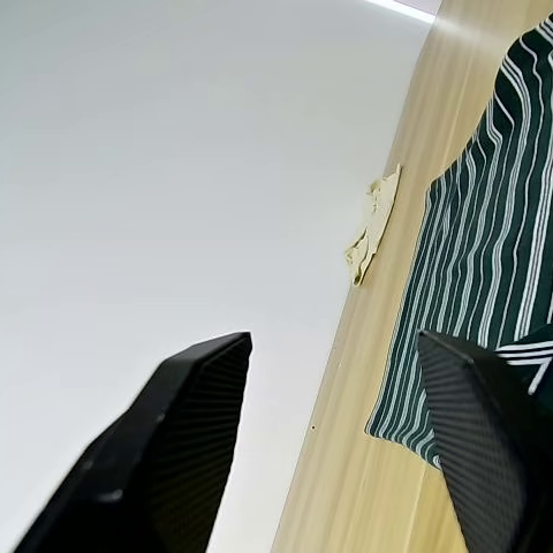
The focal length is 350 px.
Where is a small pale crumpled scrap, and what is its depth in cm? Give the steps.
Position in the image: (371, 225)
Edges: (350, 282), (390, 174)
Apparent span = sqrt((390 - 350)^2 + (282 - 174)^2) = 115 px
True span ≈ 22.5 cm
Depth = focal length * true span / apparent span = 350 * 22.5 / 115 = 68.5 cm
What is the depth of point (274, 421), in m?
0.677
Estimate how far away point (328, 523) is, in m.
0.414
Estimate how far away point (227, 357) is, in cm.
8.1
